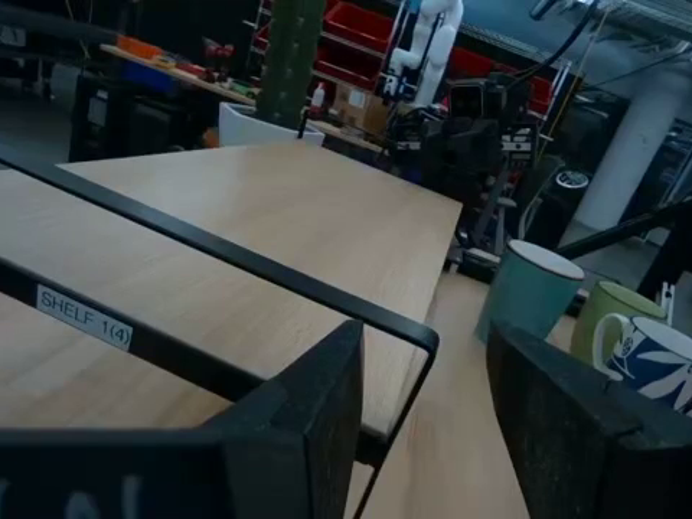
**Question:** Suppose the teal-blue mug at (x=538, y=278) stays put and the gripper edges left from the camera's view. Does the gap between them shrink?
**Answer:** no

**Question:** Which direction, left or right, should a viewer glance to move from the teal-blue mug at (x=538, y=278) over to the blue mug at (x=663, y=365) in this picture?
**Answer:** right

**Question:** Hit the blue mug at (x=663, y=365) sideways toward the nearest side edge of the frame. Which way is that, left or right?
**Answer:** right

